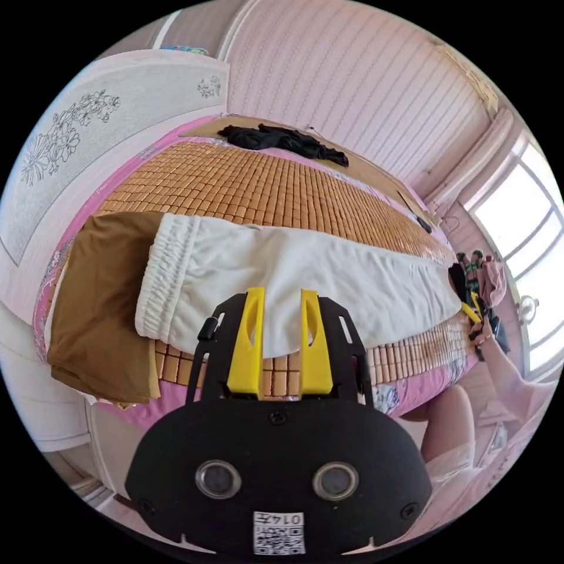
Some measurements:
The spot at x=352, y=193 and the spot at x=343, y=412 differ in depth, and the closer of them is the spot at x=343, y=412.
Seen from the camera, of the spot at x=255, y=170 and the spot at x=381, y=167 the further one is the spot at x=381, y=167.
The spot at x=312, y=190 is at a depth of 580 millimeters.
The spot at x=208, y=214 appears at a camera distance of 378 millimeters.
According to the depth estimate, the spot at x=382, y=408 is 281 millimeters from the camera.
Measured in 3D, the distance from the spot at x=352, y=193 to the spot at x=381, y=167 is 1506 millimeters.
